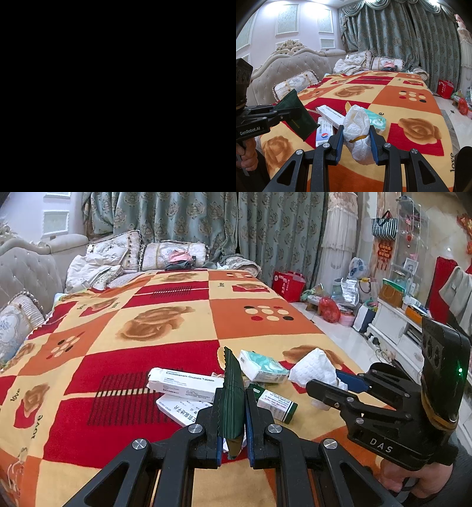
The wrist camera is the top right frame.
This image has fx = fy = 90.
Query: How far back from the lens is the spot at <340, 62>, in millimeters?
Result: around 1804 mm
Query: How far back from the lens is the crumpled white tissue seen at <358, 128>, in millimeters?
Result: around 105 mm
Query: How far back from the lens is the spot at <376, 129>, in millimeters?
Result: around 203 mm
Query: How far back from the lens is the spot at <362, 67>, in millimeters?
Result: around 1763 mm
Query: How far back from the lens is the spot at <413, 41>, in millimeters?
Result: around 1255 mm
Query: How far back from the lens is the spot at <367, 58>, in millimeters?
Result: around 1782 mm
